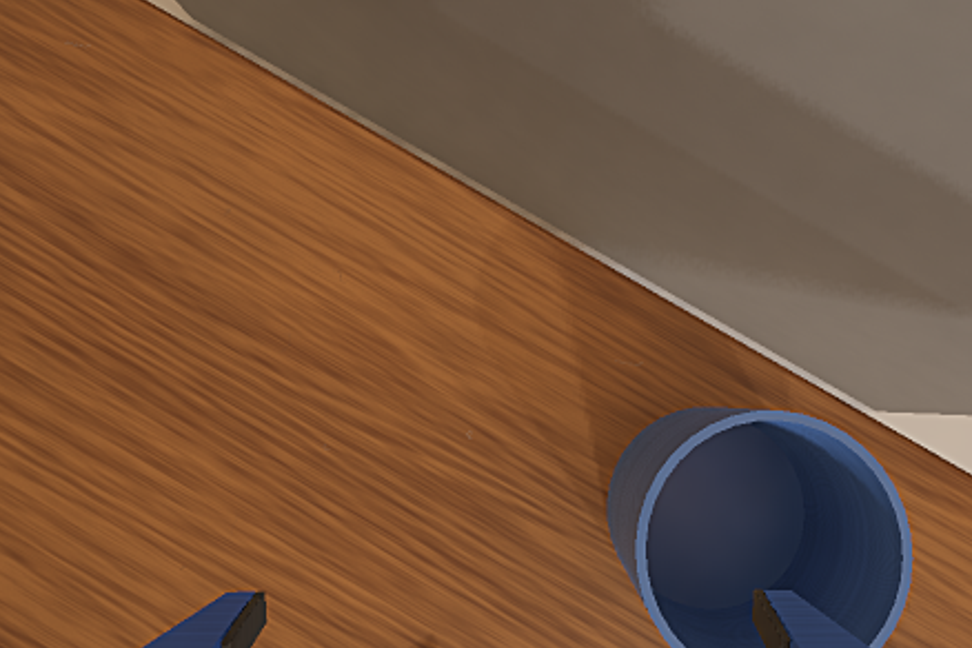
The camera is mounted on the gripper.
Prompt: Depth of the mug from the viewer?
Response: Approximately 29.4 centimeters.

Prompt: Going 7 centimeters along the direction the fingers point: short of point (402, 582) still?
Response: yep

Prompt: does the gripper's pointing line pass within 5 centimeters of the mug
Response: nope

